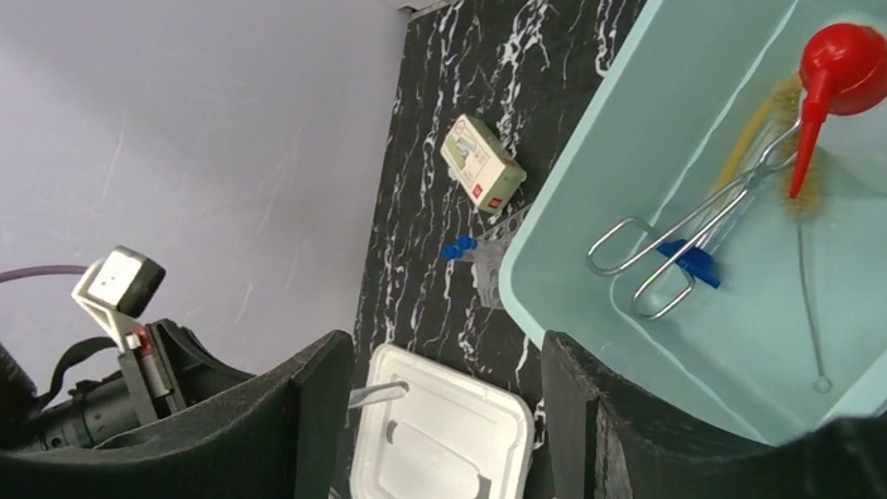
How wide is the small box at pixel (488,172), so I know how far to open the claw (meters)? 0.061 m
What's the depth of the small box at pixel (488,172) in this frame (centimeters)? 57.0 cm
